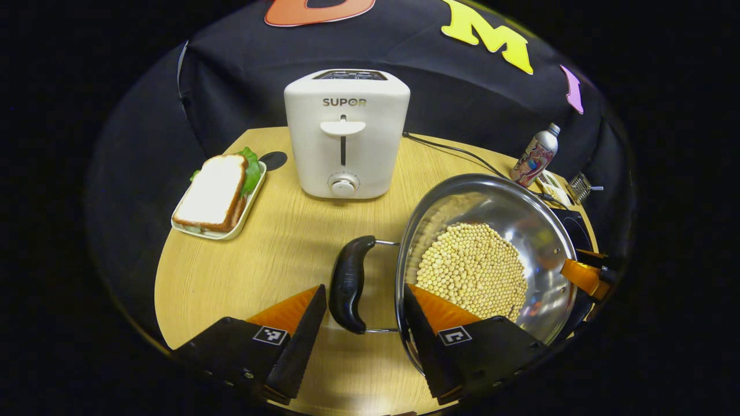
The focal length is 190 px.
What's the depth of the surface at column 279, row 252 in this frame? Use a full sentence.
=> The camera sees the surface at column 279, row 252 at a depth of 17.9 centimeters.
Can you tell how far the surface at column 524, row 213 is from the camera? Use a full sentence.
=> The z-distance from the camera to the surface at column 524, row 213 is 19.0 centimeters.
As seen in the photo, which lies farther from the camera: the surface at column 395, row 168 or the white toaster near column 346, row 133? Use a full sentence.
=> Of the surface at column 395, row 168 and the white toaster near column 346, row 133, the more distant from the viewpoint is the surface at column 395, row 168.
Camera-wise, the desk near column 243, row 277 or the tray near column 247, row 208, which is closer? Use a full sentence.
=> For the desk near column 243, row 277 versus the tray near column 247, row 208, closer to the camera is the desk.
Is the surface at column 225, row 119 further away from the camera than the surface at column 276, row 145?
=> yes
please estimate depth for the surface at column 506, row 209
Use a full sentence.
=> The surface at column 506, row 209 has a depth from the camera of 20.3 centimeters.
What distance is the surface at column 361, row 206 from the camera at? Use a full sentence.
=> The distance between the camera and the surface at column 361, row 206 comes out to 23.1 centimeters.
